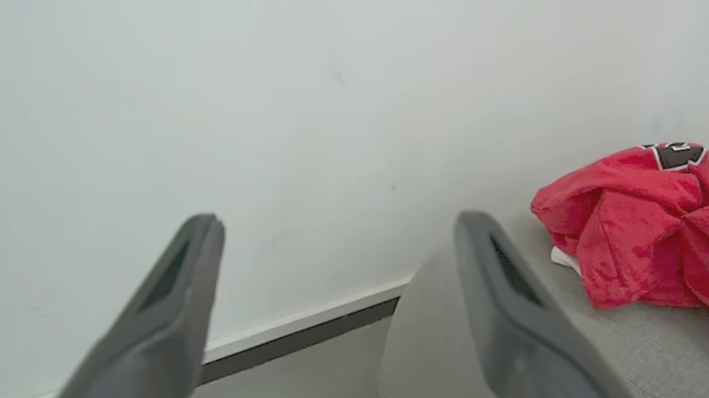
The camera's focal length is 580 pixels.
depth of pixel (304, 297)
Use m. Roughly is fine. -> 0.84 m
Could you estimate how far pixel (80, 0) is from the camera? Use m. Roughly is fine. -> 0.48 m
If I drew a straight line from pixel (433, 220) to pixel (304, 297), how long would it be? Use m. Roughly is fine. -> 0.25 m
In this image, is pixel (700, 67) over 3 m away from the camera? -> no
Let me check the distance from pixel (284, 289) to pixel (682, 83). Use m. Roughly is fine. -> 0.96 m
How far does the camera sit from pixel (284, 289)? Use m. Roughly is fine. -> 0.80 m
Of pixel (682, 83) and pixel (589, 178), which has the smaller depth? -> pixel (589, 178)
